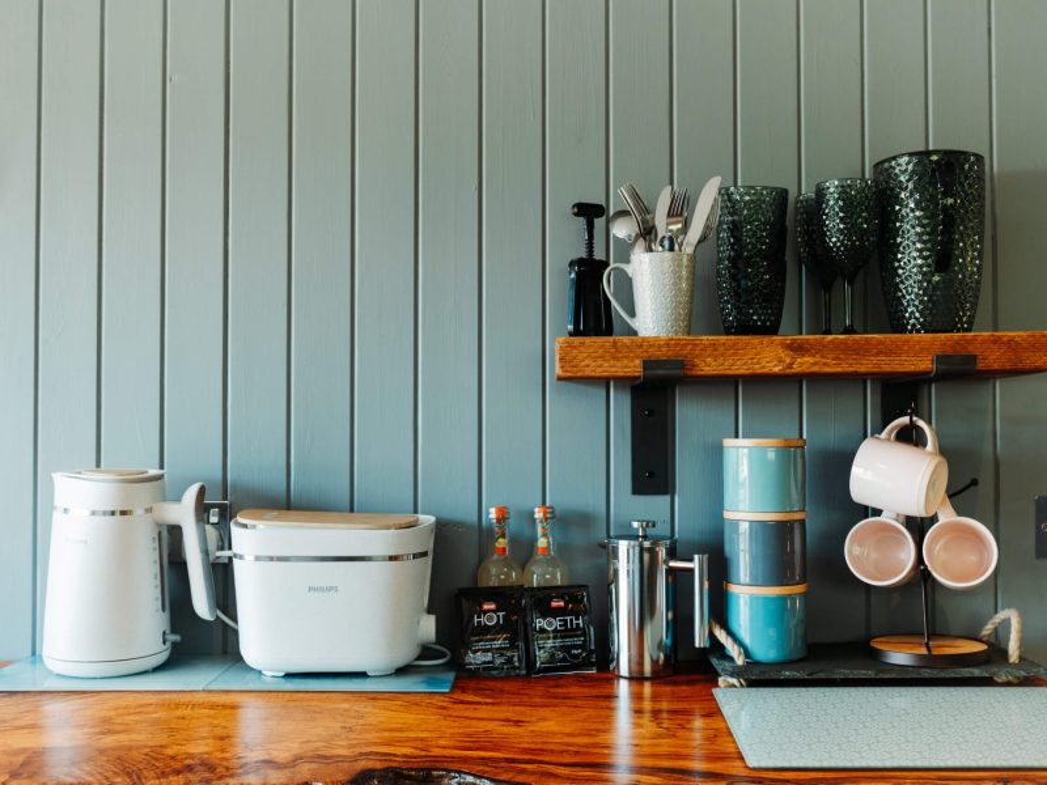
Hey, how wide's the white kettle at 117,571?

Approx. 0.20 metres

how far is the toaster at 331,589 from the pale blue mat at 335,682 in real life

Approx. 0.11 metres

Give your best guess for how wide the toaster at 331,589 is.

Approx. 0.23 metres

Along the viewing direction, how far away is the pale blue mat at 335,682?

Approx. 1.73 metres

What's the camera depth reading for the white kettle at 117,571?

Approx. 1.75 metres

